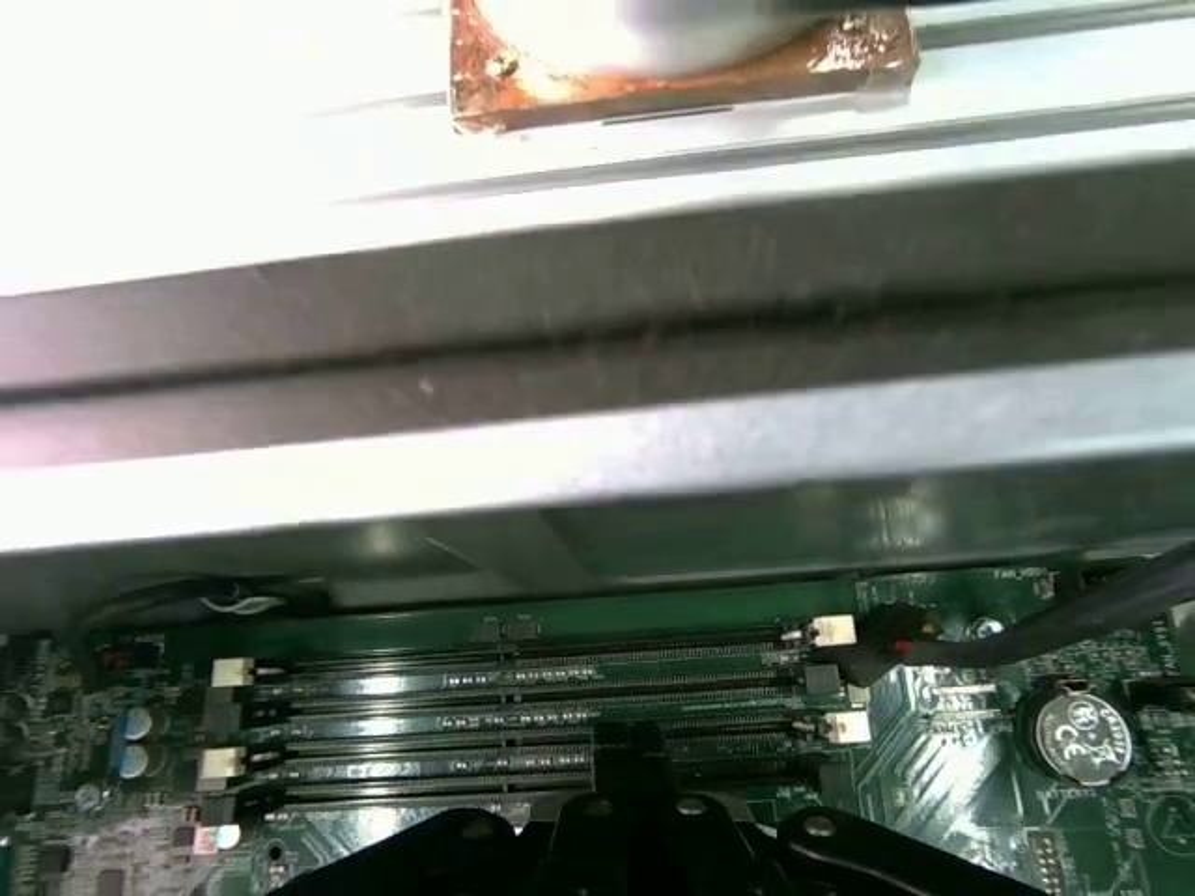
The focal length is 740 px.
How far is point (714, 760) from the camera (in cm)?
17.4
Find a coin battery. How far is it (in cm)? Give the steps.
Position in the image: (1082, 730)
Endpoints: (1074, 684), (1074, 783)
Apparent size = 783 − 684 = 99 px
True size ≈ 2.1 cm
Depth = focal length × true size ÷ apparent size = 740 × 2.1 ÷ 99 = 15.7 cm
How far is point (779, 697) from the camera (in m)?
0.174
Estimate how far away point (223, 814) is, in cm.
16.7
